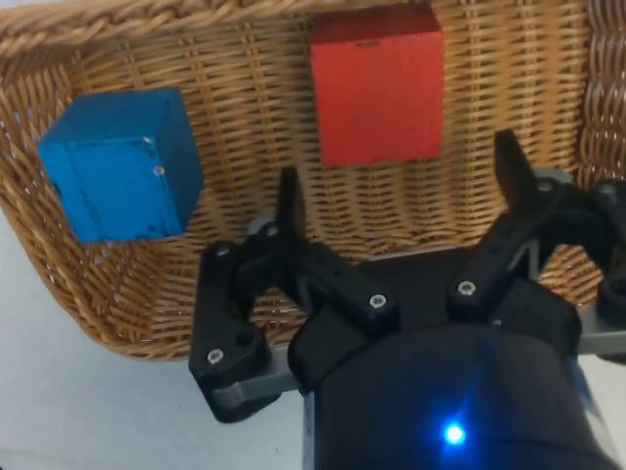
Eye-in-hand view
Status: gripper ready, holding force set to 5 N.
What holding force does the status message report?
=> The reported holding force is 5 N.
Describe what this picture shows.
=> A black robot gripper is positioned over a woven basket that holds a red block and a blue block on a pale surface.
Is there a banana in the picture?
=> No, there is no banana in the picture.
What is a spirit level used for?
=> A spirit level is used to check whether a surface is perfectly horizontal or vertical.
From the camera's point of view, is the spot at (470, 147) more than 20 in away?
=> no
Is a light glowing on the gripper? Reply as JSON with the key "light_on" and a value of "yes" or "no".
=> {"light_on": "yes"}
